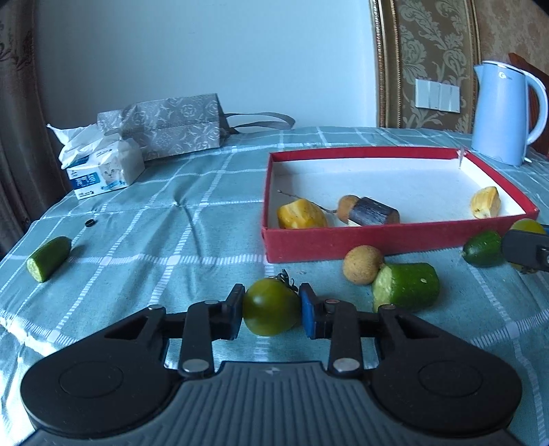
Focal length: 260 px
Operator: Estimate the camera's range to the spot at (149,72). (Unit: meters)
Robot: The z-distance from the camera to the spot at (149,72) is 0.653 meters.
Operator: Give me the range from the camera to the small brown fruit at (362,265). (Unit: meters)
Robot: The range from the camera to the small brown fruit at (362,265) is 0.167 meters.
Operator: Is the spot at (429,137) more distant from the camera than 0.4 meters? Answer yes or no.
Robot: yes
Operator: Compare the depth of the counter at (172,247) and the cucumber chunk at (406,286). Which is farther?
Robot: Comparing the counter at (172,247) with the cucumber chunk at (406,286), the object at greater depth is the counter.
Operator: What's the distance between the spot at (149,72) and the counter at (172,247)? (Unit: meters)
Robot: Straight-line distance, the spot at (149,72) to the counter at (172,247): 0.731 meters.
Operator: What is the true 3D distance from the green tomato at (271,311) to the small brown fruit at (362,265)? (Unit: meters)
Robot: The segment joining the green tomato at (271,311) and the small brown fruit at (362,265) has a length of 0.075 meters.
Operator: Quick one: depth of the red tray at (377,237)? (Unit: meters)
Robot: The camera is separated from the red tray at (377,237) by 0.187 meters.
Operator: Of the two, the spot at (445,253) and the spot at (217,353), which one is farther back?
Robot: Of the two, the spot at (445,253) and the spot at (217,353), the farther is the spot at (445,253).
